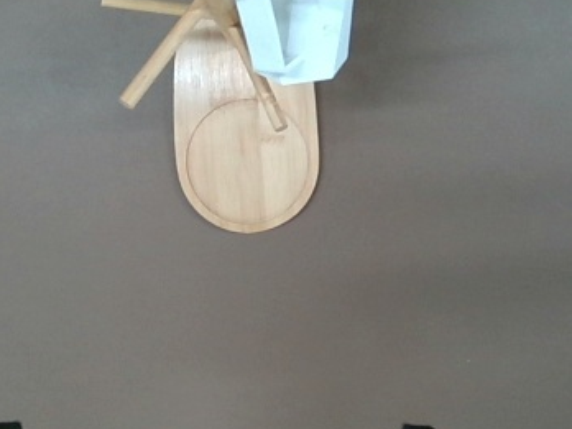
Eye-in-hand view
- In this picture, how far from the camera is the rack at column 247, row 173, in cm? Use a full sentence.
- Along the camera's viewing axis, the rack at column 247, row 173 is 61.6 centimetres out.
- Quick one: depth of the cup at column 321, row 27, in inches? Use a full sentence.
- Measured from the camera, the cup at column 321, row 27 is 15.3 inches away.
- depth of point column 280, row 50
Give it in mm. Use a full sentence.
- The z-distance from the camera to point column 280, row 50 is 373 millimetres.
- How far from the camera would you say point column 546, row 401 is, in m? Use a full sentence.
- Point column 546, row 401 lies at roughly 0.661 metres from the camera.
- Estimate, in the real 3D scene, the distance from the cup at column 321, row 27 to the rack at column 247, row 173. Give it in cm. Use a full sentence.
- The distance separating the cup at column 321, row 27 and the rack at column 247, row 173 is roughly 24.7 centimetres.
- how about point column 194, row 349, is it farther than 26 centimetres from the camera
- Yes
